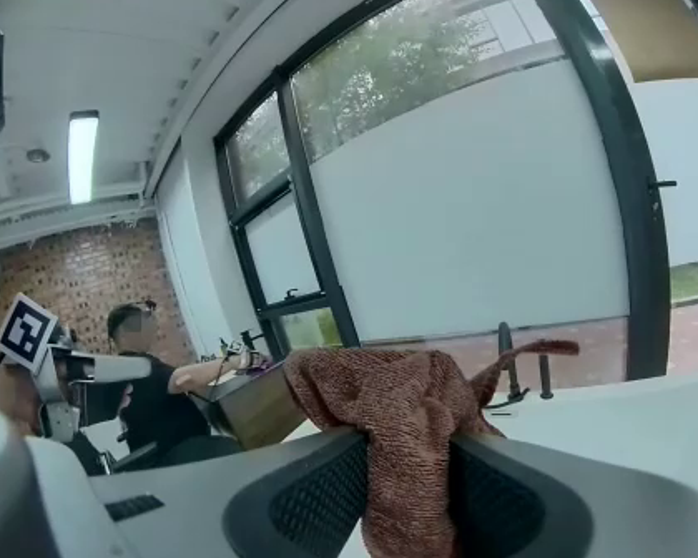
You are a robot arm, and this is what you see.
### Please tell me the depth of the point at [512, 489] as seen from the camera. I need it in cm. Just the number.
4.7

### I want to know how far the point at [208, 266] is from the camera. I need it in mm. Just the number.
1869

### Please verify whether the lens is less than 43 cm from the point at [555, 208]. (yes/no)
no

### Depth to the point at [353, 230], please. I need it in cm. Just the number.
140.2

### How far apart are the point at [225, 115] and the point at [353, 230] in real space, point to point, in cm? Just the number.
149.9

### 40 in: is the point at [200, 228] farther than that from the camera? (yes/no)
yes

